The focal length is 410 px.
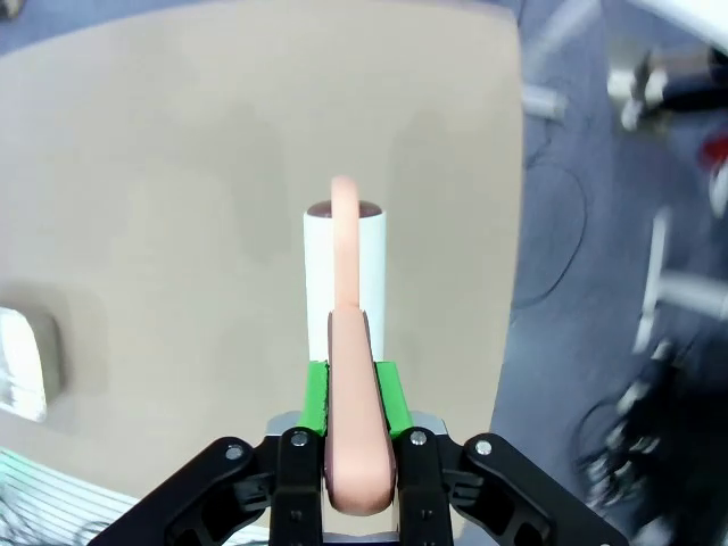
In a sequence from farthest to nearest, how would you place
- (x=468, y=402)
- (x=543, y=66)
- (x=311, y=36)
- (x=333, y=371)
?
(x=543, y=66)
(x=468, y=402)
(x=311, y=36)
(x=333, y=371)

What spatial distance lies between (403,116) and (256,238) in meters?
0.188

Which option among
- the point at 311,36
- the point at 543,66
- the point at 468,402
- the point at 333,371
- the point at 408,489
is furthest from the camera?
the point at 543,66

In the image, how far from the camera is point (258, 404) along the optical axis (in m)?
0.415

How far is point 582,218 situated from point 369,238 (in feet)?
3.961

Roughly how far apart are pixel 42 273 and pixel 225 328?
0.837 ft

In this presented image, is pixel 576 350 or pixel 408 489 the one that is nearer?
pixel 408 489

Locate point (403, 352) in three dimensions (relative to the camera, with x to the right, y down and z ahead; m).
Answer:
(0.038, 0.073, 0.413)

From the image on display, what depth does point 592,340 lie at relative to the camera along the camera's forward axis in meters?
1.218

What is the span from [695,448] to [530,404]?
0.605m

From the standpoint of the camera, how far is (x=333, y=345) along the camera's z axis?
0.481 feet

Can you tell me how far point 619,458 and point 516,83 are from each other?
58.28 inches

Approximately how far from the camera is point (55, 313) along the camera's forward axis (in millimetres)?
397

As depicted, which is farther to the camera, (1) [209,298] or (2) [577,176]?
(2) [577,176]

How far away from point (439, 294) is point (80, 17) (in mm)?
1572

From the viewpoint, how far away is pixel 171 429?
41.6cm

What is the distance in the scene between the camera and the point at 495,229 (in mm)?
401

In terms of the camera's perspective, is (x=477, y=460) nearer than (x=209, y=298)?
Yes

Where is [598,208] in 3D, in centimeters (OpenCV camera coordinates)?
(75.0, -22.9, 116.9)

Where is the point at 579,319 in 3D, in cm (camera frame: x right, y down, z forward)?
(69.2, 12.6, 120.9)

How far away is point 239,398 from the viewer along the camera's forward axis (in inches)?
16.28

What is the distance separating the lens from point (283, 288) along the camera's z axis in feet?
1.318

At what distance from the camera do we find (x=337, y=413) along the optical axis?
4.48 inches
